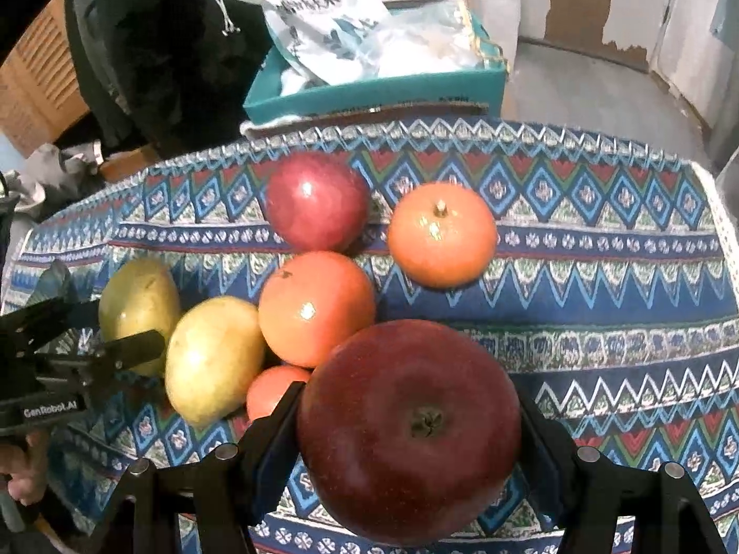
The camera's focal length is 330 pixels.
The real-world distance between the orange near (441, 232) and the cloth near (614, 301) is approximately 13.0 cm.
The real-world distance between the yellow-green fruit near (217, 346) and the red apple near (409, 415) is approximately 12.5 cm.
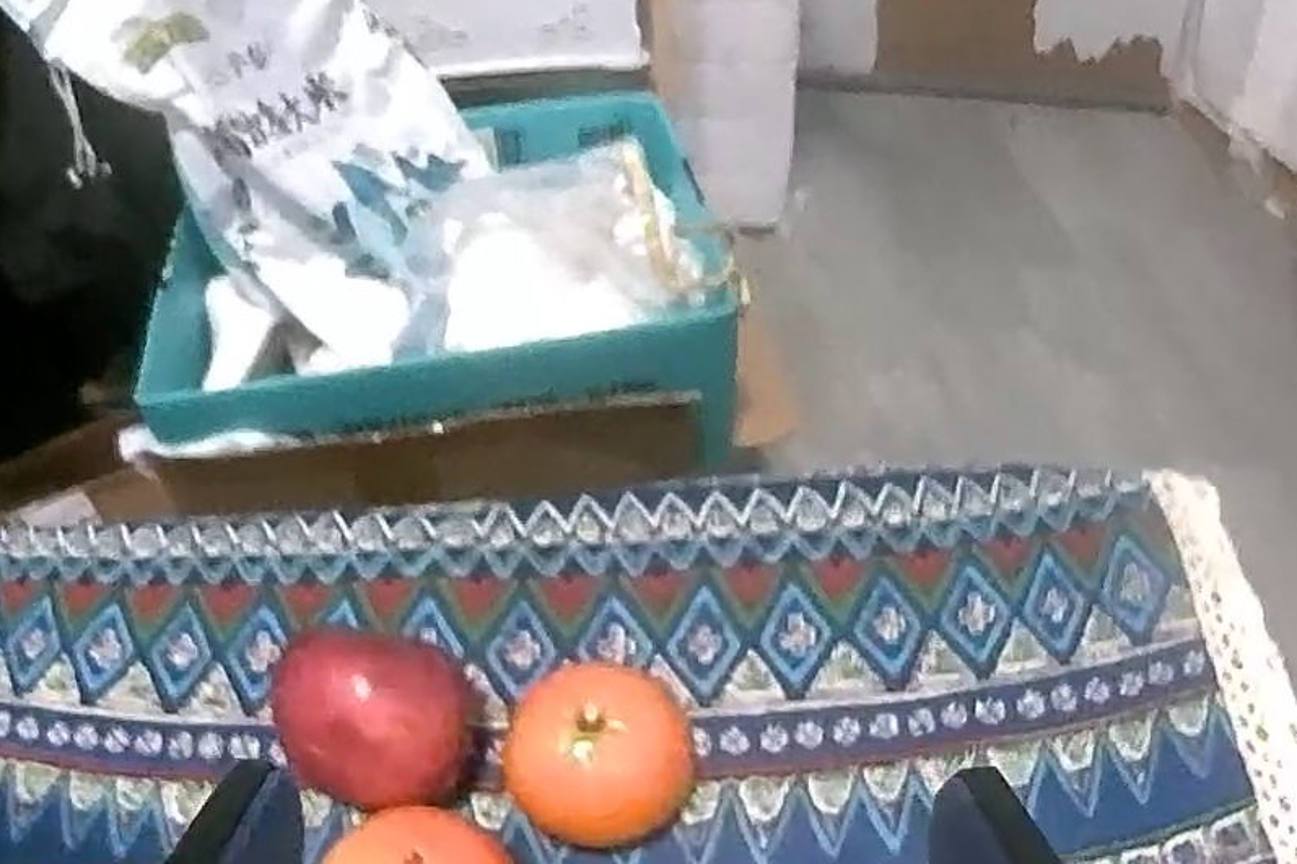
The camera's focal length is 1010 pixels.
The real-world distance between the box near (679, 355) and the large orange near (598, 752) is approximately 29.9 cm.
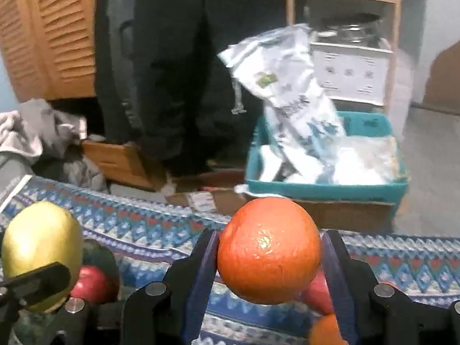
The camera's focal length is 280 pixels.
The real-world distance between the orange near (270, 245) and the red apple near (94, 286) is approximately 37.1 cm.
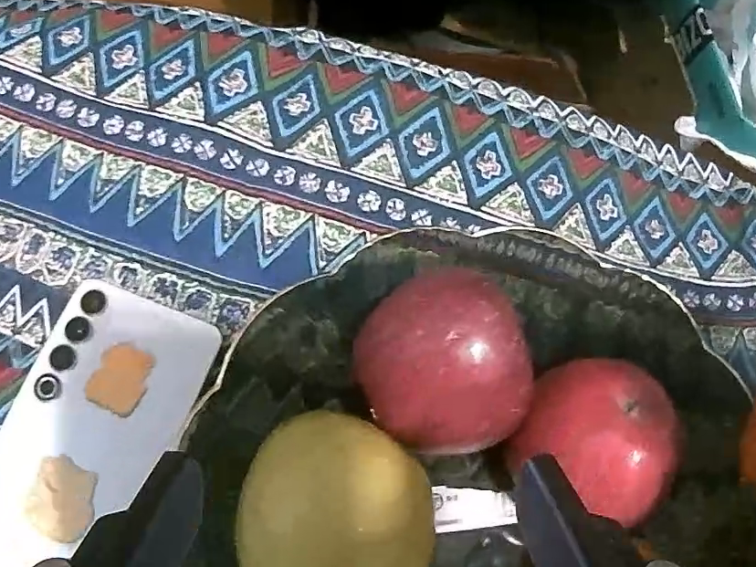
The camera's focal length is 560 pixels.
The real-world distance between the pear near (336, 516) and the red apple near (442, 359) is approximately 6.1 cm.
